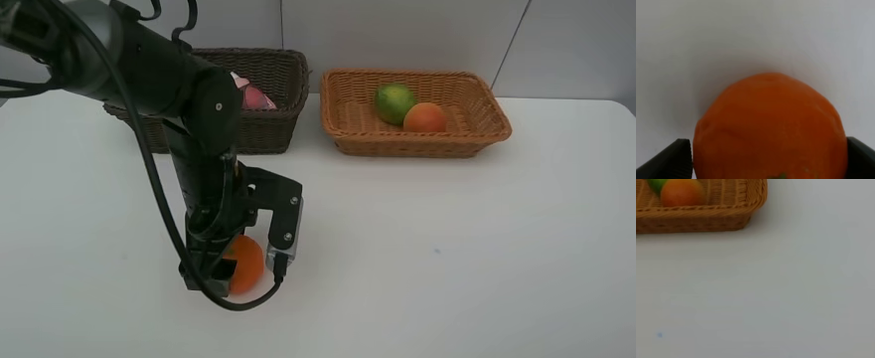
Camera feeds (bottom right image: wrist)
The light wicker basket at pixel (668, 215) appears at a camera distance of 48.9 cm.
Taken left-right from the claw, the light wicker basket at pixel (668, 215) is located 9.7 cm left.
